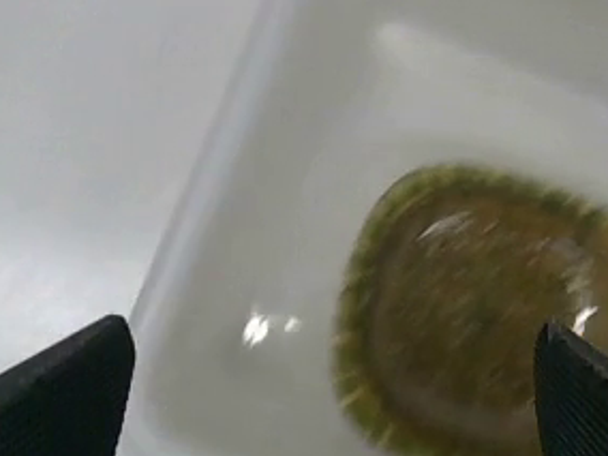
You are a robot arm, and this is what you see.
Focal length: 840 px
### How far off is the surface at 22,247 from whoever took this picture?
19.6 in

### How far off is the surface at 581,31 from whoever took this picture?
18.1 in

### How far off is the surface at 512,193 from whoever took this picture?
18.4 in

